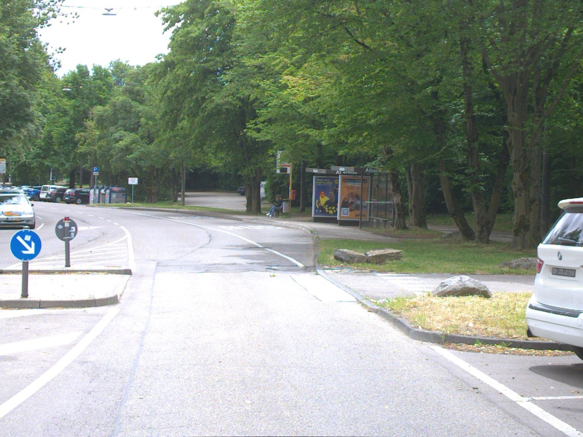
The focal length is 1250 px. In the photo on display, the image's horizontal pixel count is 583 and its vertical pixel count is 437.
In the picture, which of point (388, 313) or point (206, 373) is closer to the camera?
point (206, 373)

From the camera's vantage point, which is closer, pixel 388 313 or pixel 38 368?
pixel 38 368

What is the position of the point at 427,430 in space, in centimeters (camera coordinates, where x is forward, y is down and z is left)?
(834, 141, -91)

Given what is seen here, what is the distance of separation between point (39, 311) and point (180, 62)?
200 ft

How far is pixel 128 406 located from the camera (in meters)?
9.04

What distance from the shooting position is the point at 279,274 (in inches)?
897

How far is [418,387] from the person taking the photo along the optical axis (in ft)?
33.1

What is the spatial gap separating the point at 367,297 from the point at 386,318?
2.48m

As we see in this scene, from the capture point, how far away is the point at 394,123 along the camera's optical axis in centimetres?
3611

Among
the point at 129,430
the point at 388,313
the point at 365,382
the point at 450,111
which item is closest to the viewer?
the point at 129,430

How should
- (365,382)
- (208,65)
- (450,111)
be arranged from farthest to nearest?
(208,65), (450,111), (365,382)

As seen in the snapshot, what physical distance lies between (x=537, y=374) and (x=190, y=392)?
329cm

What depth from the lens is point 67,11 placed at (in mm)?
63867

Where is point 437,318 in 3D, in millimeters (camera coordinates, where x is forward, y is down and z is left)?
(13756, 1094, -1607)

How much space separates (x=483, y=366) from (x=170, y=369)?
9.33ft

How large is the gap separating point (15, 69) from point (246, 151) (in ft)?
70.5

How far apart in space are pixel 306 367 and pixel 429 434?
9.71ft

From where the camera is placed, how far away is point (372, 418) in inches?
341

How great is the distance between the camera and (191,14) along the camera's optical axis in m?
71.7

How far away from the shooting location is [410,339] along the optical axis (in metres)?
13.3

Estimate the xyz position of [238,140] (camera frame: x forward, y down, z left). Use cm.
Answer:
(7809, -486, 330)

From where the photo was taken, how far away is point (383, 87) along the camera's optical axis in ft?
117

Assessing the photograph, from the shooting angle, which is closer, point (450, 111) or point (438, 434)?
point (438, 434)
